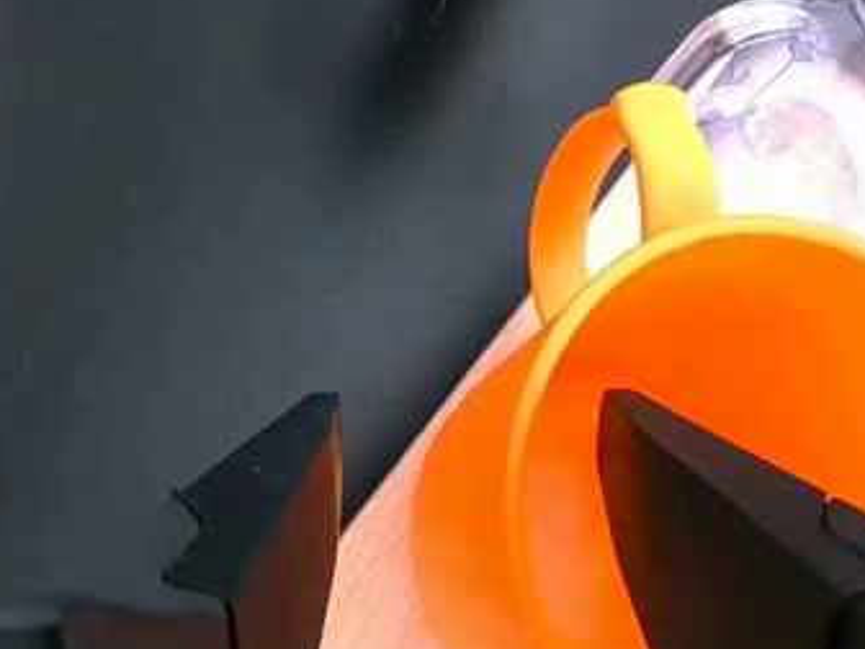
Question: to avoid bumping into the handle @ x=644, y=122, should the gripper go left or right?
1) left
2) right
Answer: 1) left

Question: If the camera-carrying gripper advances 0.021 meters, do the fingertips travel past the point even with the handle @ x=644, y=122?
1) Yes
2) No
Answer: 2) No

